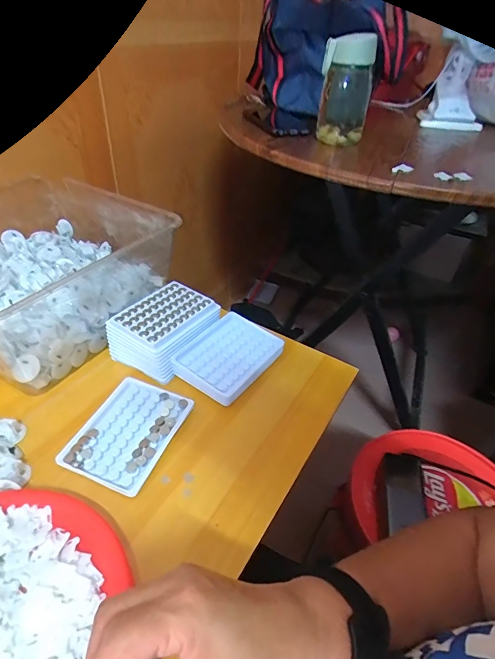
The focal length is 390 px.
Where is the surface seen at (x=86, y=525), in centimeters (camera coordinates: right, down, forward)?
(-14.6, 17.7, 35.0)

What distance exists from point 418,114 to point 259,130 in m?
0.310

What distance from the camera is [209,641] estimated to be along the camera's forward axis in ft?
0.649

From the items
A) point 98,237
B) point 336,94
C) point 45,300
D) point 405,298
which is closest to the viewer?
point 45,300

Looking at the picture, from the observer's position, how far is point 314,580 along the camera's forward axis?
26.5 cm

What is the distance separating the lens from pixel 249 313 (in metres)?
1.357

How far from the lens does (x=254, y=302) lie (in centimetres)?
137.0

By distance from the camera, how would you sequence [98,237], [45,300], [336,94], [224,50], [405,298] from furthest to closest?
[405,298] → [224,50] → [98,237] → [336,94] → [45,300]

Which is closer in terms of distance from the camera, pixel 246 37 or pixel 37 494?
pixel 37 494

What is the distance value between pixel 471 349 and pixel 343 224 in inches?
36.39

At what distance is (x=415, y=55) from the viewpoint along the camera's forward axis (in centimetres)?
99.9

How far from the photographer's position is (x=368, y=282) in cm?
135.4

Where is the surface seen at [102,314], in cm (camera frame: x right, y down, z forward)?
(-19.1, -1.9, 51.0)

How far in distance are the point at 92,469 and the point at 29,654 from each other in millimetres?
150

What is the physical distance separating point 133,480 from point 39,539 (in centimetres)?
9.1

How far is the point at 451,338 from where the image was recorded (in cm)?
138.9

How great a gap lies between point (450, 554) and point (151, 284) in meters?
0.486

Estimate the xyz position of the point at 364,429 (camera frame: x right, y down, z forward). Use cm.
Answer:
(31.6, 27.1, 105.0)

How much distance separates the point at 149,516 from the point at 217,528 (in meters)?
0.067

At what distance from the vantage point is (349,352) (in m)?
1.291

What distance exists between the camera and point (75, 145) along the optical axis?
0.658 m

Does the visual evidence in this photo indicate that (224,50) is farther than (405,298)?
No

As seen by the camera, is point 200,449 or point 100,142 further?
point 100,142
